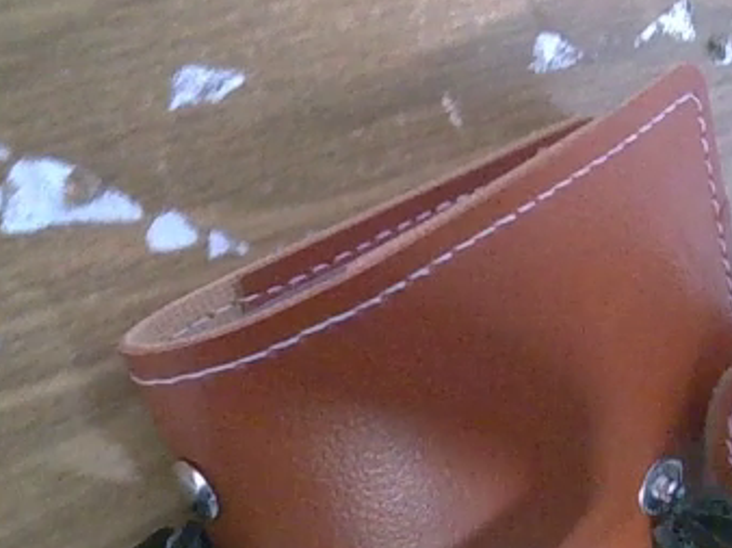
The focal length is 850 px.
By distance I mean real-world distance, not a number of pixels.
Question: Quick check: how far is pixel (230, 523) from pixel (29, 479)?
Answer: Roughly 2.1 cm.

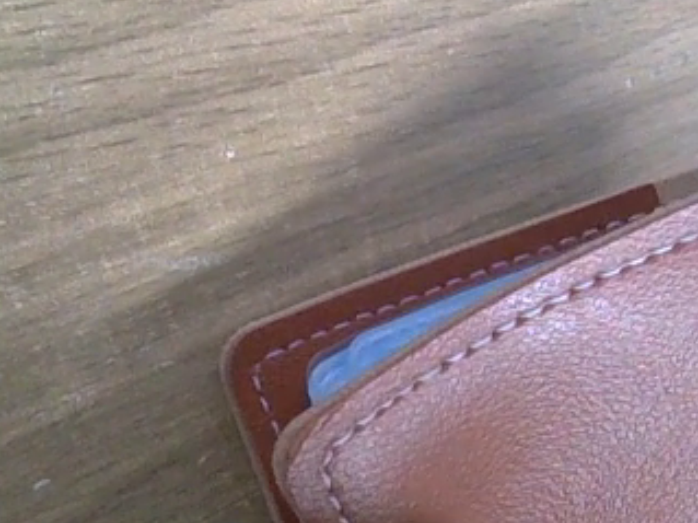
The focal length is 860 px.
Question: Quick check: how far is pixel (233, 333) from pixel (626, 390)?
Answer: Roughly 4.3 cm.

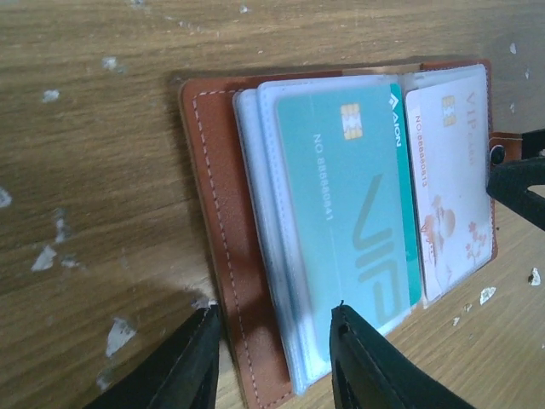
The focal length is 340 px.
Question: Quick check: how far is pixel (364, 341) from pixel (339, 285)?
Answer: Roughly 4.1 cm.

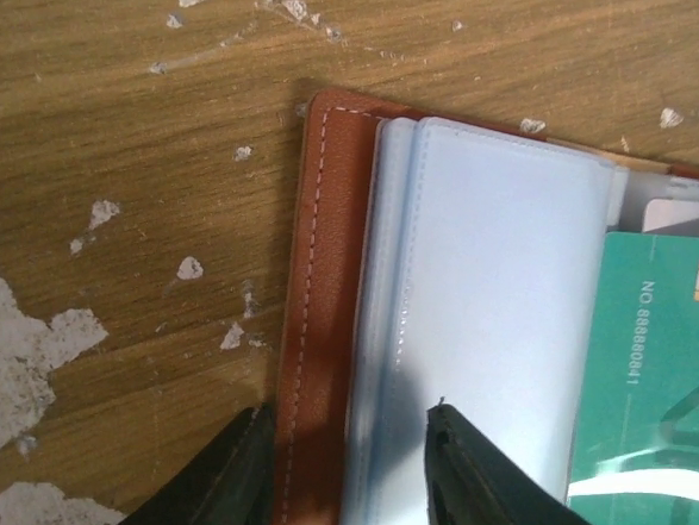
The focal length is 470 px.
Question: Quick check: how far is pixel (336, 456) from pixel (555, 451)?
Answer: Roughly 5.7 cm.

